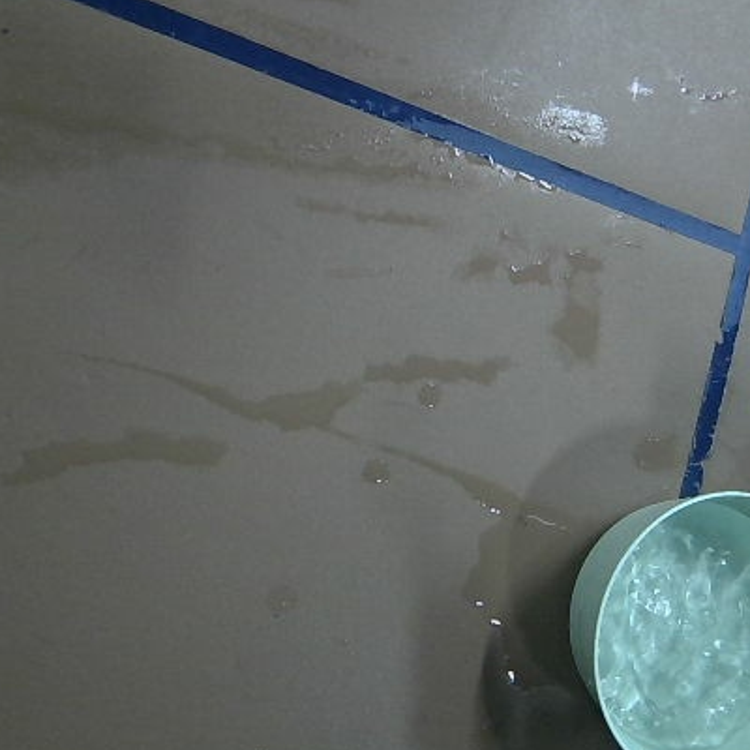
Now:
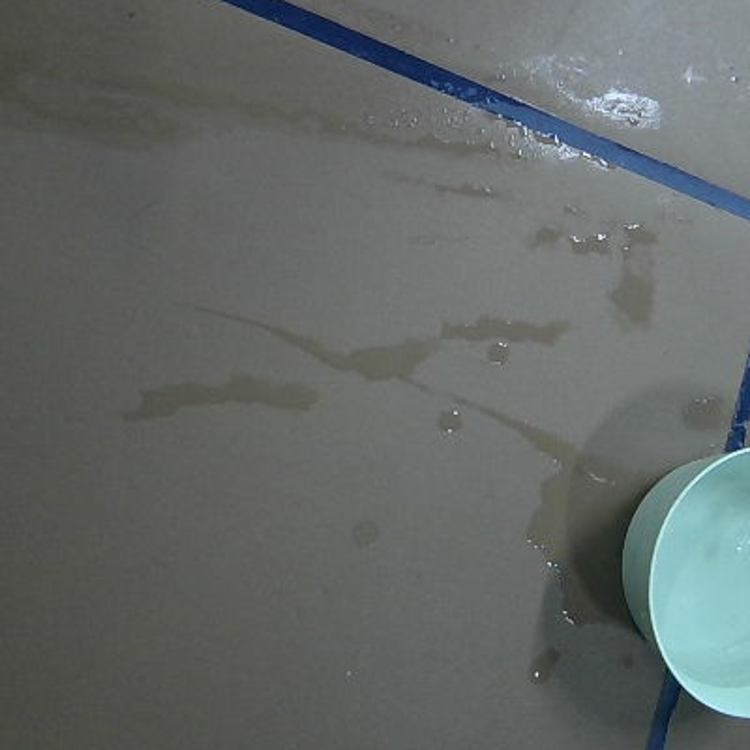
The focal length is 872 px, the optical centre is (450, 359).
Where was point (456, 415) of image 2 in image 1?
[383, 464]
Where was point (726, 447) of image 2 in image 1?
[681, 489]
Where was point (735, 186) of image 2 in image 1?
[688, 206]
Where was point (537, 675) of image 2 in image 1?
[478, 747]
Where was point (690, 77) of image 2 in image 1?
[636, 90]
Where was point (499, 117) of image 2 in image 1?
[426, 137]
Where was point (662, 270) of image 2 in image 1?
[609, 300]
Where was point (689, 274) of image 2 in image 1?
[638, 303]
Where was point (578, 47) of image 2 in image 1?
[512, 59]
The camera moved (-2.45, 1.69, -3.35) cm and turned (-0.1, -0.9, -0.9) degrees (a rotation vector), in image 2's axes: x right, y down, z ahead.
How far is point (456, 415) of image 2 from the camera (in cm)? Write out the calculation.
Same point in image 1: (383, 464)
Lens distortion: small
With the camera's turn undone = (383, 464) rotated by (0.1, 0.9, 0.9) degrees = (395, 461)
Disparity in x = 395 − 456 = -61 px
Pixels from centre = 395 − 450 = -55 px
Depth = (focal length × move right − pixels from centre × move ahead) / disparity = (872 × (-2.45) − (-55) × (-3.35)) / (-61) = (-2136.4 − 184.25) / (-61) = -2320.65 / (-61) = 38.0 cm
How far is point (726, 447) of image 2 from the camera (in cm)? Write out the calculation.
Same point in image 1: (681, 489)
Lens distortion: small
With the camera's turn undone = (681, 489) rotated by (0.1, 0.9, 0.9) degrees = (694, 492)
Disparity in y = 492 − 447 = 45 px
Pixels from centre = 492 − 359 = 133 px
Depth = (focal length × move down − pixels from centre × move ahead) / disparity = (872 × 1.69 − 133 × (-3.35)) / 45 = (1473.68 − (-445.55)) / 45 = 1919.23 / 45 = 42.6 cm
